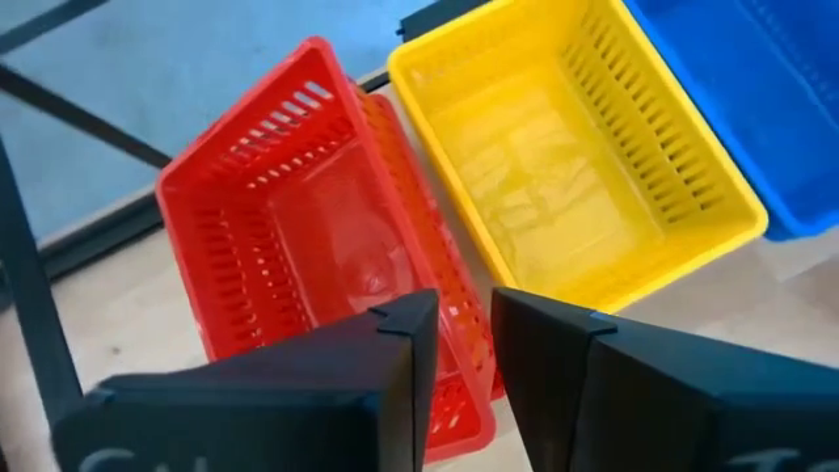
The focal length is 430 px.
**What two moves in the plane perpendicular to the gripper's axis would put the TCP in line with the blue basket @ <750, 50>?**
199 mm right / 77 mm up

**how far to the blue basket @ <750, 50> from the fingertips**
292 mm

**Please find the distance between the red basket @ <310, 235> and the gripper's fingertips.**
178 mm

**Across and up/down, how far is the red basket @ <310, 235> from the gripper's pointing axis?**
82 mm left / 33 mm down

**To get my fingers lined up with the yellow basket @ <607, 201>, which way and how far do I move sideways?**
103 mm right

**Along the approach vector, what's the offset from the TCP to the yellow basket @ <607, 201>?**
158 mm

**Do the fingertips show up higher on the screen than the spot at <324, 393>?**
yes

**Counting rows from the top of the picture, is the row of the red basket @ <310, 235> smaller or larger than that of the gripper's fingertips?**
smaller

